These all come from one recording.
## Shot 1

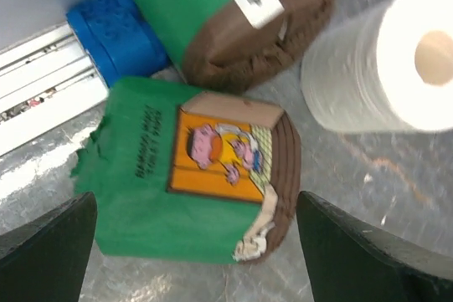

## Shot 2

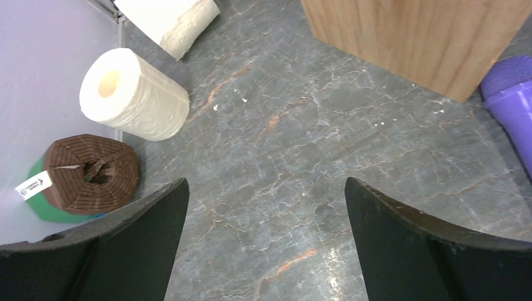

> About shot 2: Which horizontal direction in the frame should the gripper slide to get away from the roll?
Right
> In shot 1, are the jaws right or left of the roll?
Left
